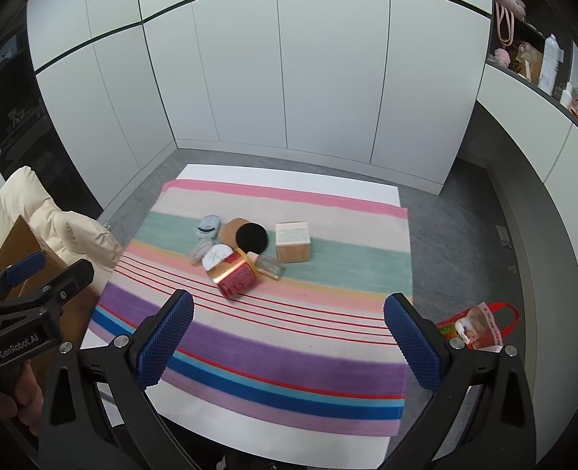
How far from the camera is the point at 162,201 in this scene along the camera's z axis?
0.485 meters

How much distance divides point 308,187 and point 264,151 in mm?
947

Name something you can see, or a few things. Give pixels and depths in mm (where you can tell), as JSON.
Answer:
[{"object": "cream padded chair", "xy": [67, 231]}, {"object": "small glass bottle", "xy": [270, 267]}, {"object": "red bag", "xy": [479, 324]}, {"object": "black puff", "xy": [252, 236], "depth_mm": 382}, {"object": "pale blue case", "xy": [208, 225], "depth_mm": 412}, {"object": "beige box", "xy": [293, 241], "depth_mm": 340}]

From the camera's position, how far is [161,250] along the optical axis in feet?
1.310

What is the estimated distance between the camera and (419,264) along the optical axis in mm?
860

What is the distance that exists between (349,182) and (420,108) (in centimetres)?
69.5

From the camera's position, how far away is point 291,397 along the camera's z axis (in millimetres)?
248

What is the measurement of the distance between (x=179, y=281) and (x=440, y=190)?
1.362 m

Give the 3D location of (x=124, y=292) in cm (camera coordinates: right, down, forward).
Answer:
(-30.9, 11.2, 34.2)

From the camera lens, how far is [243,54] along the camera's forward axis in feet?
2.770

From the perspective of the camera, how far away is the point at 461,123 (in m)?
0.730

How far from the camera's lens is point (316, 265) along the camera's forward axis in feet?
1.216

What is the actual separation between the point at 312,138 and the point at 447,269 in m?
0.933

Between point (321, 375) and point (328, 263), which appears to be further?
point (328, 263)

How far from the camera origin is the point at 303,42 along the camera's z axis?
730 millimetres

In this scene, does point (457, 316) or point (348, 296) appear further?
point (457, 316)

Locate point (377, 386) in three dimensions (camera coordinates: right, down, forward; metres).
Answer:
(0.120, 0.208, 0.246)

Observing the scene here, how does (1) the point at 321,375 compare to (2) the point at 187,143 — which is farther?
(2) the point at 187,143
